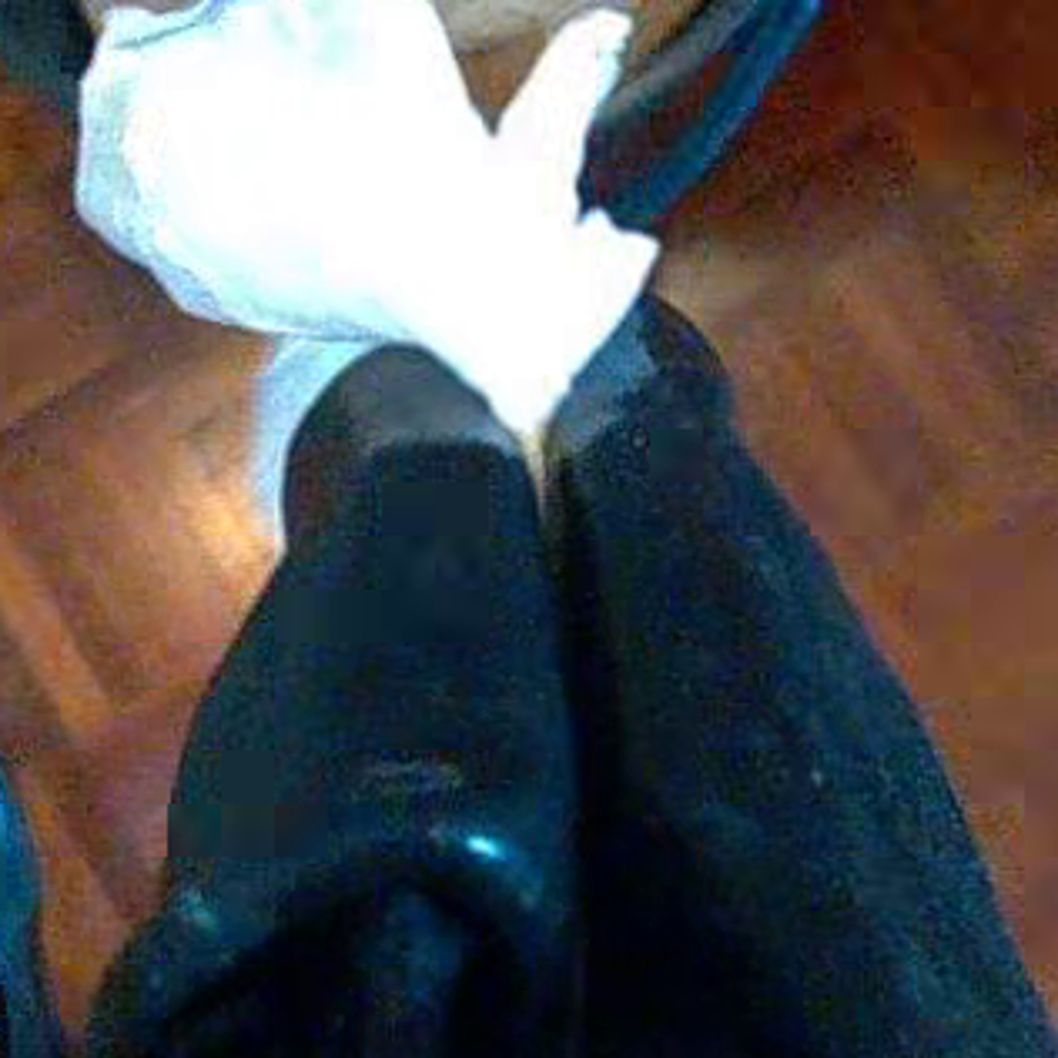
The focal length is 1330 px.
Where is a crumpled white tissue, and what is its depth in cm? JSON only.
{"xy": [339, 179], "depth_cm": 8.7}
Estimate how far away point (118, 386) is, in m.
0.676
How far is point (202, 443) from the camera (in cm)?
67.7
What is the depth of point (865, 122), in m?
0.665
